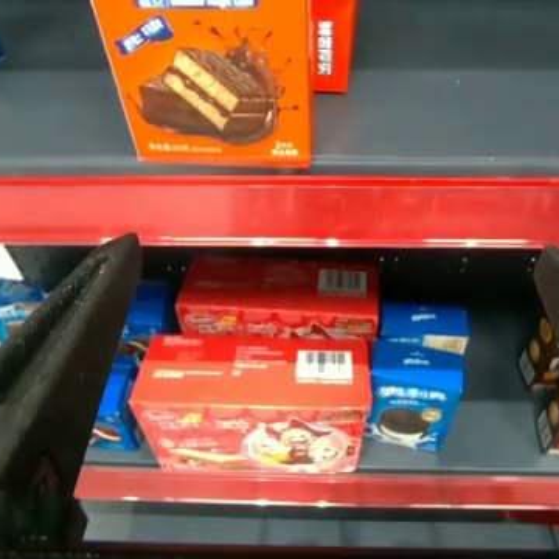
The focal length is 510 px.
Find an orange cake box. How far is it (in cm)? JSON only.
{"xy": [210, 56], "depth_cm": 25.3}
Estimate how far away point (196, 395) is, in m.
0.505
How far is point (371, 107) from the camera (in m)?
0.341
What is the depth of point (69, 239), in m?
0.313
